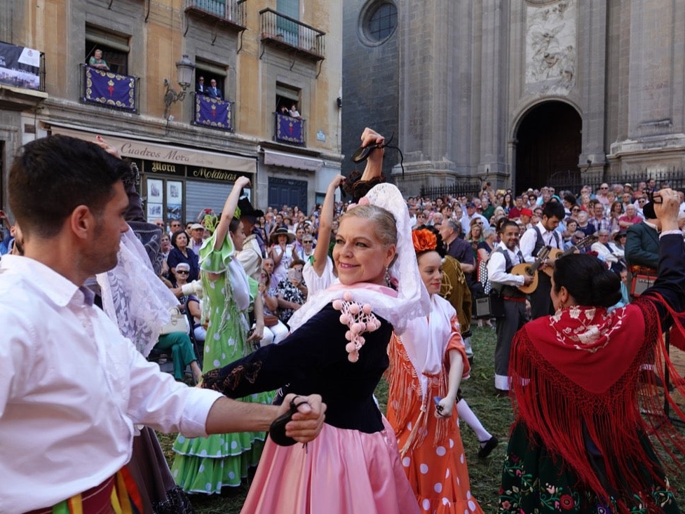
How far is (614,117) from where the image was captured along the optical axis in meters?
20.6

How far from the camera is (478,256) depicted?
9.22m

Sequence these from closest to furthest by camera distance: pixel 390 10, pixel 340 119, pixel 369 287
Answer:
pixel 369 287, pixel 340 119, pixel 390 10

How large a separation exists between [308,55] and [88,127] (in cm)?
874

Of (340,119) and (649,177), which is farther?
(340,119)

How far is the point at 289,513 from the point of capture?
2.19 metres

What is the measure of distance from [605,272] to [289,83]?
19.1 m

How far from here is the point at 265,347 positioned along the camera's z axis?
2.16 m

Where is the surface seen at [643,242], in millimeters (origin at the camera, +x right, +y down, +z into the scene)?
(3532, -172, 6973)

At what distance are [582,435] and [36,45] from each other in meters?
15.5

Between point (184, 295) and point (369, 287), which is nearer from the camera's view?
point (369, 287)

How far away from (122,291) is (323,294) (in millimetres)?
916

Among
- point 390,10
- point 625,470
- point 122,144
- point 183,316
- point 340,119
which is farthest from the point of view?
point 390,10

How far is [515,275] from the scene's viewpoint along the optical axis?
655cm

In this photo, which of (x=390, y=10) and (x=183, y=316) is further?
(x=390, y=10)

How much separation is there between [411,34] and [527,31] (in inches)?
173

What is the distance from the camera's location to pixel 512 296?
21.8 feet

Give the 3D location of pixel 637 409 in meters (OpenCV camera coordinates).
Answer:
(1.43, 0.74, 2.88)

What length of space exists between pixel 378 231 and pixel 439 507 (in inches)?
65.5

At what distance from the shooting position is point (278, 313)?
8189mm

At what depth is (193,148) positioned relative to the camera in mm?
17861

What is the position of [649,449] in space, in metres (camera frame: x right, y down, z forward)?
(1.49, 0.94, 2.89)

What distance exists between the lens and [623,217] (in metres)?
11.3
